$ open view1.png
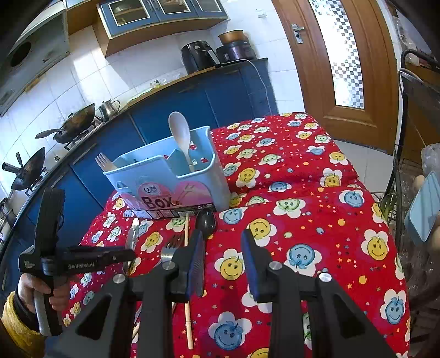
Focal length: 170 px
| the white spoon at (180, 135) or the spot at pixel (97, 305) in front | spot at pixel (97, 305) |
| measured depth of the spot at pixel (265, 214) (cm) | 20 |
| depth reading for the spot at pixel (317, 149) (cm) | 26 |
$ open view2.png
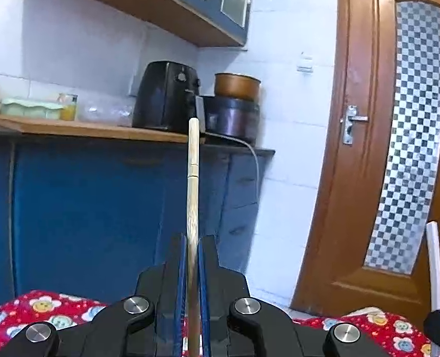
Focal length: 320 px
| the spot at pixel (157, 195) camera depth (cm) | 89 |
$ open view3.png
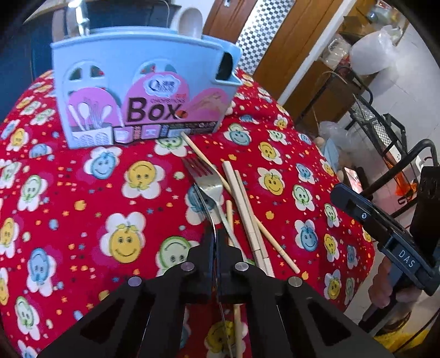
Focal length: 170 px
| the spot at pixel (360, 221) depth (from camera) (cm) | 11 |
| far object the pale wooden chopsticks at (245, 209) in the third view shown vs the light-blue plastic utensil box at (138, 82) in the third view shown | pale wooden chopsticks |
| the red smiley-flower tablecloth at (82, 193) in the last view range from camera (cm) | 11 |
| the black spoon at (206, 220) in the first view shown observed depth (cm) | 21 |
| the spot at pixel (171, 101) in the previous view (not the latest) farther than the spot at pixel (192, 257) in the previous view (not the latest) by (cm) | 103 |
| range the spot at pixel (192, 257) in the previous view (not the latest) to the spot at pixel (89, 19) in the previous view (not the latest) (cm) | 127 |
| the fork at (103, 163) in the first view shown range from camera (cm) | 24 |
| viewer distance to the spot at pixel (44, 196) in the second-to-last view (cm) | 57 |
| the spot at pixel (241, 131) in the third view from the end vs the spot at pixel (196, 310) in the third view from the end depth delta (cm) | 27 |
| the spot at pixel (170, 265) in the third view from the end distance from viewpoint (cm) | 8 |
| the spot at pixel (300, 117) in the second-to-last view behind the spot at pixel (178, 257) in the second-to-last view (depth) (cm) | 138 |
